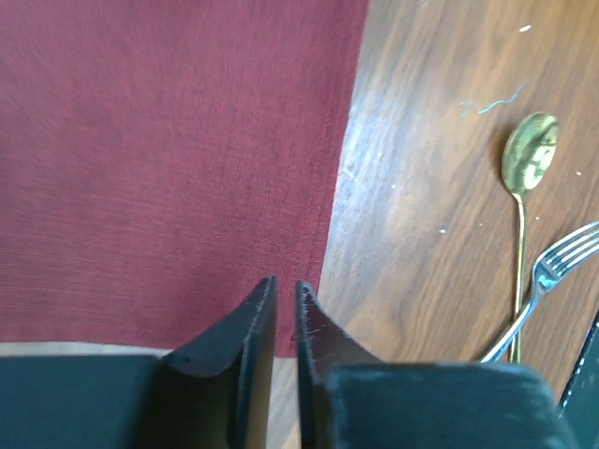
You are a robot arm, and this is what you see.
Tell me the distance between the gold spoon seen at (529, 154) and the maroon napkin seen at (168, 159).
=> About 8.9 inches
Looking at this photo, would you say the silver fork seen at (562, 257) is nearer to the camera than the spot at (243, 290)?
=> No
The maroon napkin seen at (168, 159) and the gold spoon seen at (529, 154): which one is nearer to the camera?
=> The maroon napkin
